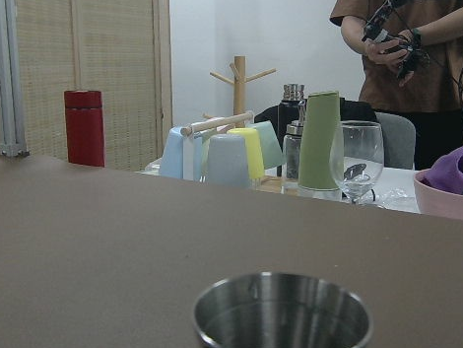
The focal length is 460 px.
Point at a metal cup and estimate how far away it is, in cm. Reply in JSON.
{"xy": [272, 328], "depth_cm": 15.5}
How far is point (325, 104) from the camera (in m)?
0.697
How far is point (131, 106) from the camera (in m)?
1.880
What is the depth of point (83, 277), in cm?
38.3
